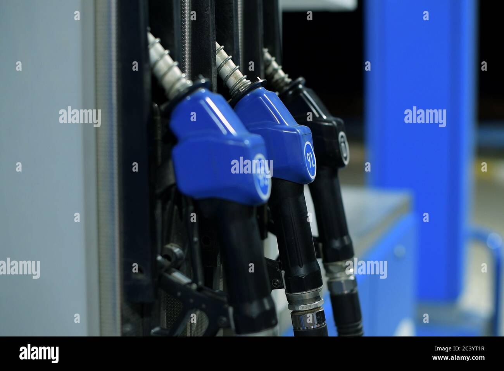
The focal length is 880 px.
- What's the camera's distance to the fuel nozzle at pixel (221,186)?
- 88 centimetres
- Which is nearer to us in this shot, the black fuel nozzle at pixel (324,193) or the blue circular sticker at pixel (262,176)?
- the blue circular sticker
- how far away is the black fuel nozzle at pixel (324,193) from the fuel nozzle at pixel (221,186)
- 27 centimetres
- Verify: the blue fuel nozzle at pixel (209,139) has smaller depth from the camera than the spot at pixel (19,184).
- yes
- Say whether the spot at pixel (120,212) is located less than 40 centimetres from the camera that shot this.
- no
